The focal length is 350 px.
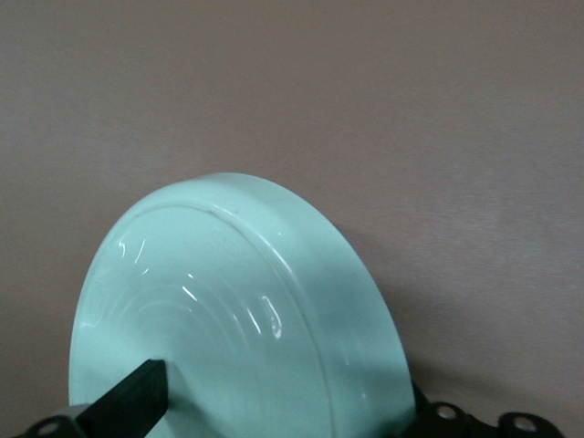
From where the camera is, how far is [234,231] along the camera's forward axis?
4.53 inches

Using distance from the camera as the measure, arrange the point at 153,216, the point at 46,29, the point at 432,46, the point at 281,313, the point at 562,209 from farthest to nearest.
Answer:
the point at 46,29 → the point at 432,46 → the point at 562,209 → the point at 153,216 → the point at 281,313

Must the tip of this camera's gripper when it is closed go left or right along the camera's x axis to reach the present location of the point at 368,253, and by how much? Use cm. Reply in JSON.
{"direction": "right", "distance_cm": 4.7}

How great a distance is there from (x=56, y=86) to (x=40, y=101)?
0.015 meters

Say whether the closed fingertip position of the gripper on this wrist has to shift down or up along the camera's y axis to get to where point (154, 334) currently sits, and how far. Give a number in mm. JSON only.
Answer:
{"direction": "up", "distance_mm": 19}

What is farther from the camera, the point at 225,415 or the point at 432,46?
the point at 432,46

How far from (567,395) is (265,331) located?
0.455 feet

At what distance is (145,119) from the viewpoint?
0.213m

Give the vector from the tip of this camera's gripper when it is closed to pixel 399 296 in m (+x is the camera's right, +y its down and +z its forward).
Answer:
(0.061, -0.027, 0.006)

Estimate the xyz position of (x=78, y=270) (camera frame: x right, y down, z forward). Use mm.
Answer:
(-130, 29, 212)

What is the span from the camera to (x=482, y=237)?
0.541ft

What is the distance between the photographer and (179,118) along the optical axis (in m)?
0.208

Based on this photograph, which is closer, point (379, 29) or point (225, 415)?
point (225, 415)

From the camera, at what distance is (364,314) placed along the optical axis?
0.361 ft

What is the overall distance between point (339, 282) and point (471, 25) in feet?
0.505

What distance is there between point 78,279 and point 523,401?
241mm

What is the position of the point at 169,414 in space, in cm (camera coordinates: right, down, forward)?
(-4.9, 7.5, 13.8)

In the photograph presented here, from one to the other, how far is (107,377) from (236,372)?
0.073 m

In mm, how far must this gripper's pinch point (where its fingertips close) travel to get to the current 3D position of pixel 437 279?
86

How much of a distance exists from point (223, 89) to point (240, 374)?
0.156 metres

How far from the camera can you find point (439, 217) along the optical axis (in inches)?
6.69

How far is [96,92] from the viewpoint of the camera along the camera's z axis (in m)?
0.223

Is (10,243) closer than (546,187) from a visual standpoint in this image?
No

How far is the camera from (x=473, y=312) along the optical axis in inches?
6.41

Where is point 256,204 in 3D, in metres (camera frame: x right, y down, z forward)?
(-0.013, -0.006, 0.119)

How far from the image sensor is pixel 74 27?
0.764 ft

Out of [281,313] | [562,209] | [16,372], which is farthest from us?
[16,372]
